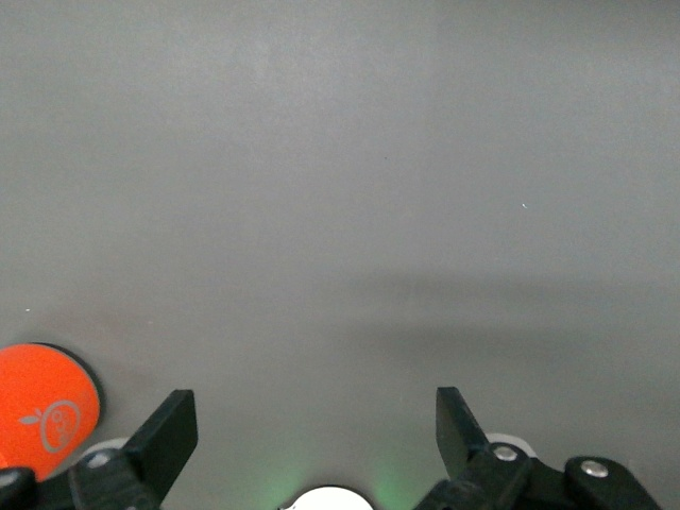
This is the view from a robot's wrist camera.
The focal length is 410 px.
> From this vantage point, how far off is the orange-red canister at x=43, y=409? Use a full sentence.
Relative to the camera, the orange-red canister at x=43, y=409 sits at a depth of 53.1 centimetres.
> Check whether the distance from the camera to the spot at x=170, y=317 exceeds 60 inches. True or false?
False.
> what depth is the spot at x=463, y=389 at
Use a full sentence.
Seen from the camera, the spot at x=463, y=389 lies at a depth of 60.5 centimetres.
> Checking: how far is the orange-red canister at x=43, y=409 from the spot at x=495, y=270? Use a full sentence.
From the orange-red canister at x=43, y=409 to the spot at x=495, y=270 it is 62.6 centimetres.
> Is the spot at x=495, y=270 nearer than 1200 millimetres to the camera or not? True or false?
True.
